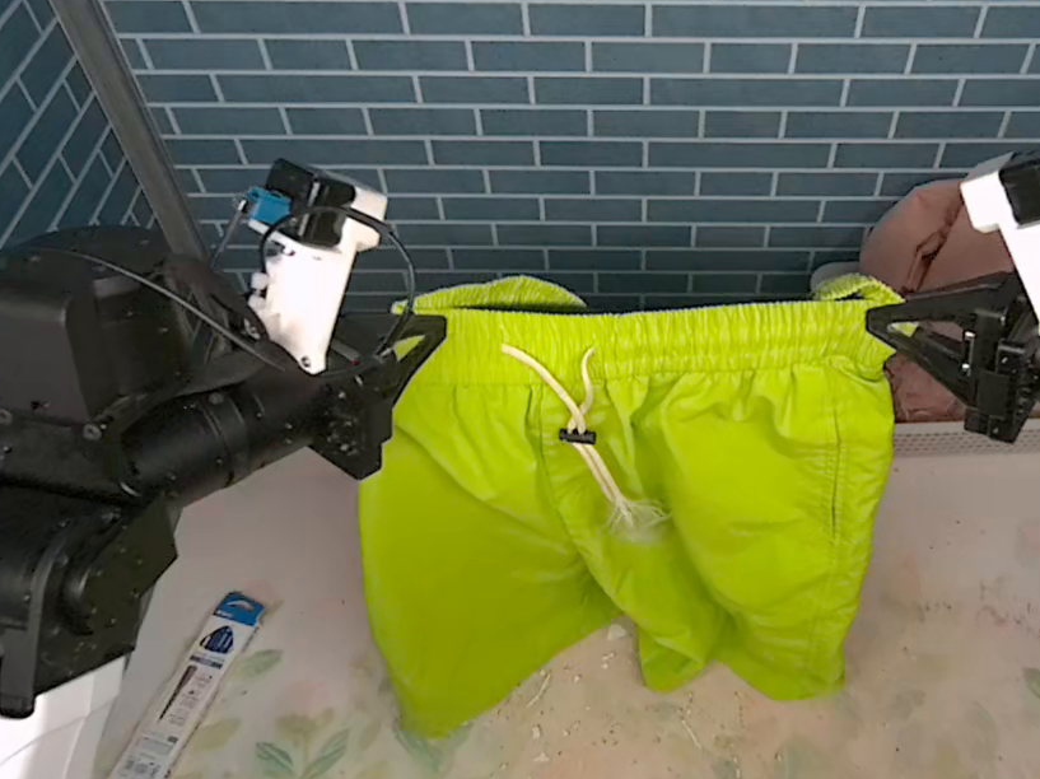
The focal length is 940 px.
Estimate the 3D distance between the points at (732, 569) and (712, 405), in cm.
20.2
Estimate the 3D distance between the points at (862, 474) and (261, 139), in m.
0.816
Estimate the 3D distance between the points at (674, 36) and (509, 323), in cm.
55.2
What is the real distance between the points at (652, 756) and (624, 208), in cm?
63.6
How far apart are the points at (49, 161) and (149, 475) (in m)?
0.704
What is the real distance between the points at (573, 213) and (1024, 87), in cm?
53.5
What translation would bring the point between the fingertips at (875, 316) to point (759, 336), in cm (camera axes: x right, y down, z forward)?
-7.0, 1.2, 0.0
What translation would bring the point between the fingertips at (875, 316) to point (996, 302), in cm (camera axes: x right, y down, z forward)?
4.8, -0.2, -6.7
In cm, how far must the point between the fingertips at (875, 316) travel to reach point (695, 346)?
11.0
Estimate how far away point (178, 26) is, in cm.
97.7
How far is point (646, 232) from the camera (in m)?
1.191
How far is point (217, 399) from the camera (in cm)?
42.5
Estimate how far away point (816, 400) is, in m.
0.603
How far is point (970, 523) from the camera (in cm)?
103.8
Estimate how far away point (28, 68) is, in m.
0.885
